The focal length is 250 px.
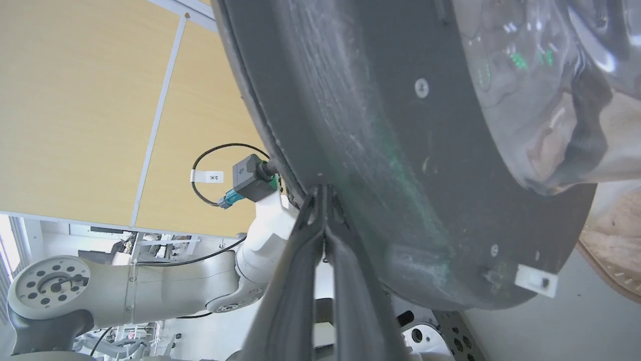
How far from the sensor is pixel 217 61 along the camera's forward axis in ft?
2.813

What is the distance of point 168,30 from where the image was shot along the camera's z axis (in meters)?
0.801

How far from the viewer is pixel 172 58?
808 millimetres

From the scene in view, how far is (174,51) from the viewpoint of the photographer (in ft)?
2.661
